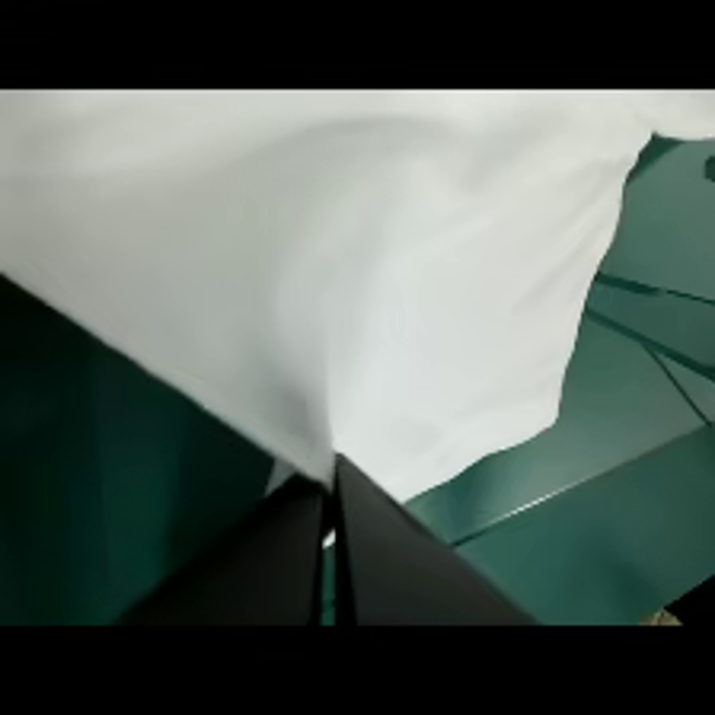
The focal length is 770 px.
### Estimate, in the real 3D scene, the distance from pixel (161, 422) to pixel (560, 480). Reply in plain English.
About 0.194 metres, straight-line.

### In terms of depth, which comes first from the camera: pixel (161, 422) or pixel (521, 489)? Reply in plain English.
Closer: pixel (161, 422)

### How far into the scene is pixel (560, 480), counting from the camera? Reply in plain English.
It's about 0.328 metres away.

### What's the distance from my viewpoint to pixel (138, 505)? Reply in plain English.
About 0.207 metres.

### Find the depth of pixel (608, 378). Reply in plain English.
The depth is 0.317 metres.

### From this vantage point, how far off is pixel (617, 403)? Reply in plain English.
About 0.330 metres from the camera.

